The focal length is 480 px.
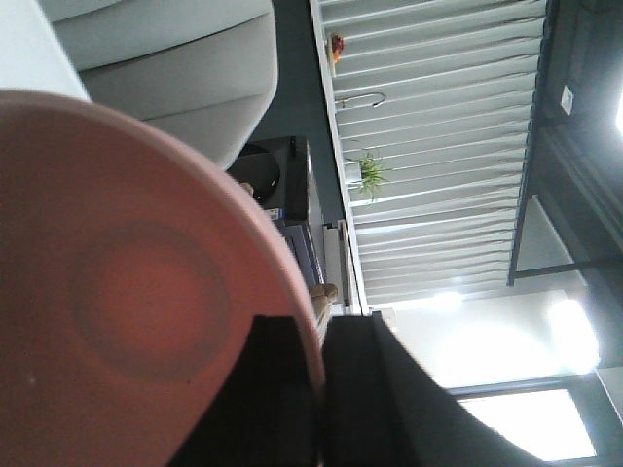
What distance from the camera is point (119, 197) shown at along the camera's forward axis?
151 mm

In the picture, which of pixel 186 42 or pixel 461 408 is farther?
pixel 186 42

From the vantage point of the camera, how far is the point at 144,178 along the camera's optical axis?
144 millimetres

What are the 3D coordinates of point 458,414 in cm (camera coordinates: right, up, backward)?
(2.4, -3.1, -7.7)

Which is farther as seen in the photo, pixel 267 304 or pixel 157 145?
pixel 267 304

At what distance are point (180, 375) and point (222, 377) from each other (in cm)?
1.7

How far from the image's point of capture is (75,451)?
0.513ft

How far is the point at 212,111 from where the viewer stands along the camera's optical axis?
1038 mm

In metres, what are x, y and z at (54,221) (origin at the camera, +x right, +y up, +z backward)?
(-0.081, 0.000, -0.154)

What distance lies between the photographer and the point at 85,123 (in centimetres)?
12.4

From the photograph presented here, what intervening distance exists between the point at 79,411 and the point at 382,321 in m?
0.114

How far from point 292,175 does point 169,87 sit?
1.044 meters

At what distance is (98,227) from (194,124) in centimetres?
91.4

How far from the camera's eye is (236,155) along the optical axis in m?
1.060

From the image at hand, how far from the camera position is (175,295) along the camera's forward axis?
0.542 ft

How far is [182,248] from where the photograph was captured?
0.525 feet

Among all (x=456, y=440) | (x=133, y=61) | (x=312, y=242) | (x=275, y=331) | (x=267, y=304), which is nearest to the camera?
(x=456, y=440)

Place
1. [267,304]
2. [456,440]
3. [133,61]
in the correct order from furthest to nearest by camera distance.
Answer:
[133,61] → [267,304] → [456,440]

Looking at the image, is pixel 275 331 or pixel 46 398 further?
pixel 46 398

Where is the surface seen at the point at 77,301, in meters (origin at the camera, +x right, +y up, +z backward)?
(-0.079, -0.027, -0.166)

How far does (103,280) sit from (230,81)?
92.5 cm

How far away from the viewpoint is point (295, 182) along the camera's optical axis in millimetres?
1996

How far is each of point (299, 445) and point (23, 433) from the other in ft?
0.401
